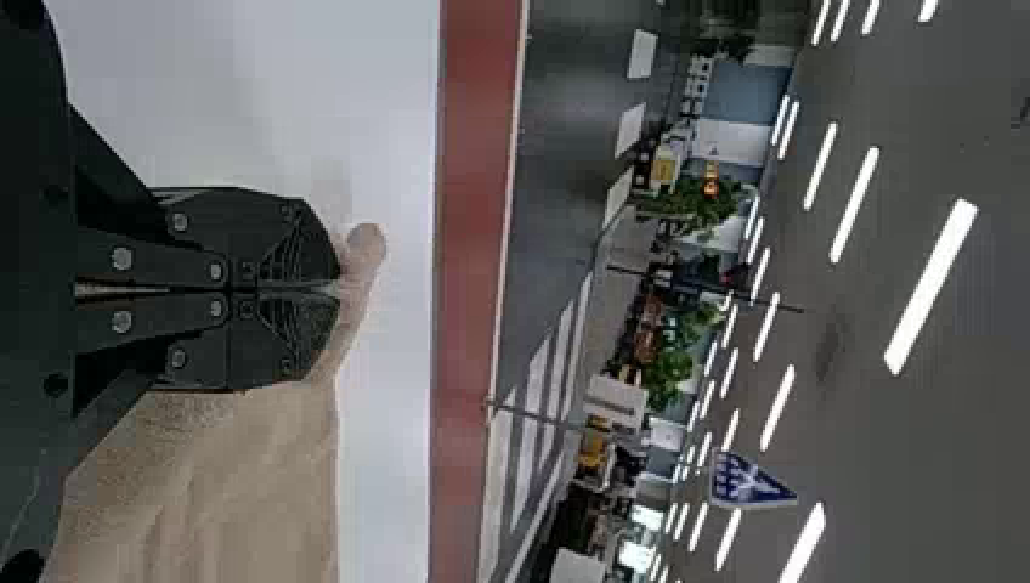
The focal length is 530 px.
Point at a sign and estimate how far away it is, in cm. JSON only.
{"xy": [744, 489], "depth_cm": 308.0}
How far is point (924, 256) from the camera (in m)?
3.744
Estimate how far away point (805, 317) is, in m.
6.549
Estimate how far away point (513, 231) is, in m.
3.527
